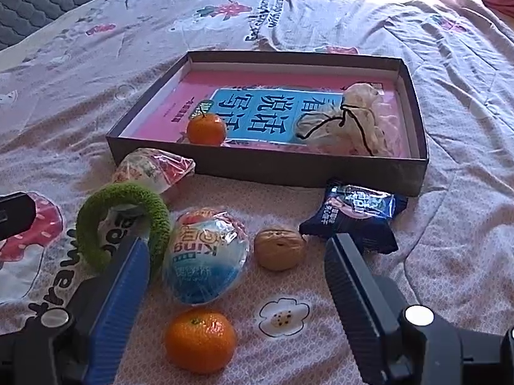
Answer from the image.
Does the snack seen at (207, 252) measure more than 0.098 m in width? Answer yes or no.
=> No.
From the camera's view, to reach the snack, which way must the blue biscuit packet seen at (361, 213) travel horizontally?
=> Left.
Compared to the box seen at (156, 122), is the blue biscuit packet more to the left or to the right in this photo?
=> Right.
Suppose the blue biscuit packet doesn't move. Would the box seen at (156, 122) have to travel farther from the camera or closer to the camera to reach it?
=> Closer.
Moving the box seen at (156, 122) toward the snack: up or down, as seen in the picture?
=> Down.
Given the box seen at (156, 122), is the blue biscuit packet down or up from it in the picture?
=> Down.
